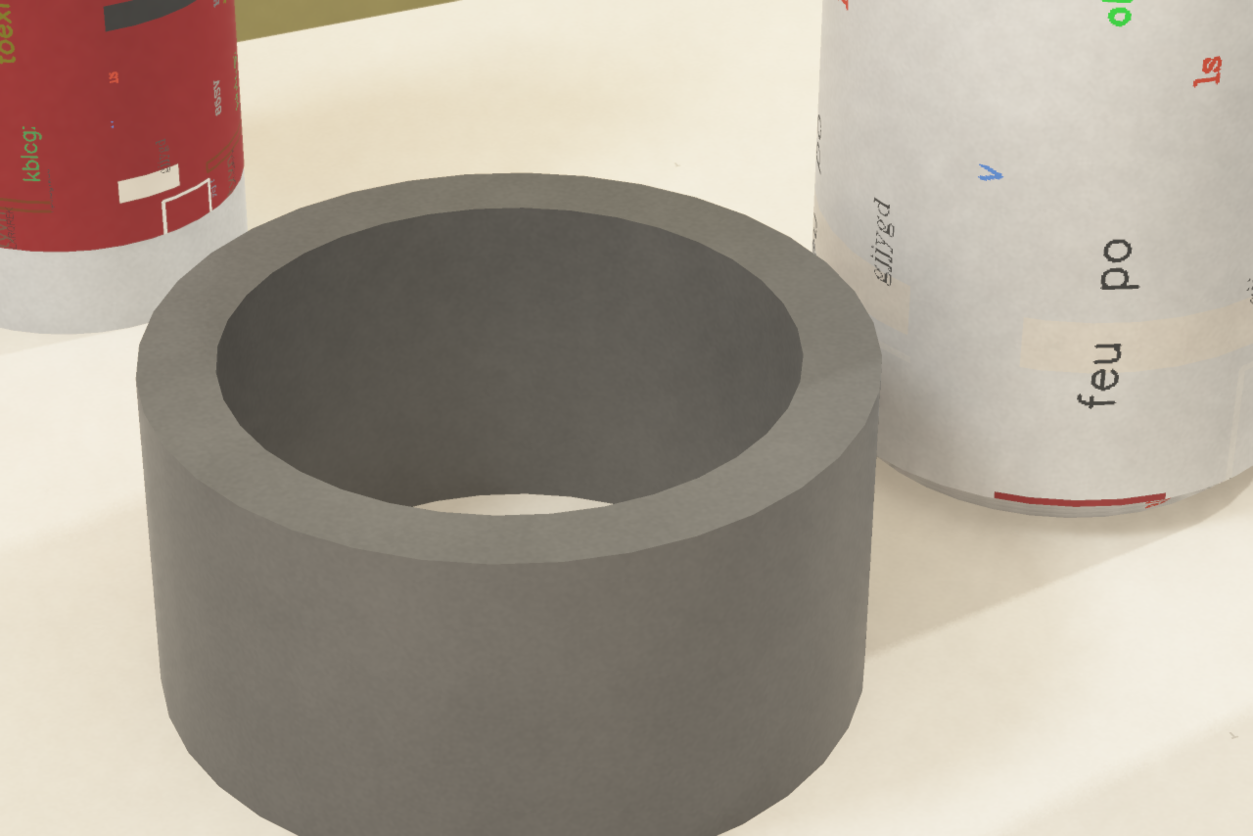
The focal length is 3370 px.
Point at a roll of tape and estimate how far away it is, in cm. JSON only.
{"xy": [510, 621], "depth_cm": 40.1}
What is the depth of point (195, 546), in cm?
41.8
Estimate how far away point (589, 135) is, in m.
0.590
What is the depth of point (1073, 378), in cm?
47.1
